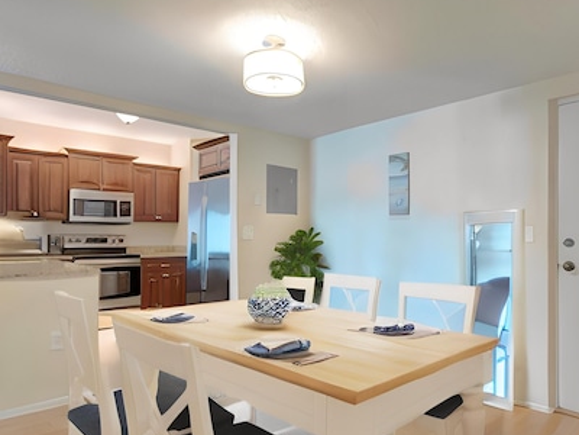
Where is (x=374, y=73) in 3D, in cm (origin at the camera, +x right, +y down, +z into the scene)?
(55, -91, 267)

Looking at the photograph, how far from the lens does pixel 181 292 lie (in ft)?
19.9

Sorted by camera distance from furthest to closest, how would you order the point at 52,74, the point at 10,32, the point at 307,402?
the point at 52,74 → the point at 10,32 → the point at 307,402

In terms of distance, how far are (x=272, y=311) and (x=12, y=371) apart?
214 centimetres

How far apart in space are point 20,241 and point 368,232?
403 centimetres

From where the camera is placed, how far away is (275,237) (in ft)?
14.1

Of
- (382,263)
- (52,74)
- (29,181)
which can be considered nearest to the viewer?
(52,74)

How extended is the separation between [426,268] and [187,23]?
2416mm

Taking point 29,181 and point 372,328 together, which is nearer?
point 372,328

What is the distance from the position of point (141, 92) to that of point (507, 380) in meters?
3.32

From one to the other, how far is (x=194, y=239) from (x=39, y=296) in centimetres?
228

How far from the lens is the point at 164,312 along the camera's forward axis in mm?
2150

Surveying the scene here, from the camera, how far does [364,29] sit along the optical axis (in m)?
2.12

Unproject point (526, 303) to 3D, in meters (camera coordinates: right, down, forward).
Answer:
(1.63, 0.59, 2.65)

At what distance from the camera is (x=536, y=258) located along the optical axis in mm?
2624

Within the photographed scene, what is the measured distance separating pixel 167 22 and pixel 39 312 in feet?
6.81

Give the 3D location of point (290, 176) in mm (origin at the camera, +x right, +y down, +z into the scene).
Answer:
(34, -421, 4436)

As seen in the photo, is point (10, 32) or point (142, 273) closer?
point (10, 32)

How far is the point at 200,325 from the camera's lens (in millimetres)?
1833

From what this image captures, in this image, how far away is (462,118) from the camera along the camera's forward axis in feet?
10.3

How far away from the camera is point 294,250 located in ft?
14.0

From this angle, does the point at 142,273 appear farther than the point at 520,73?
Yes

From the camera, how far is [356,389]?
3.27 feet
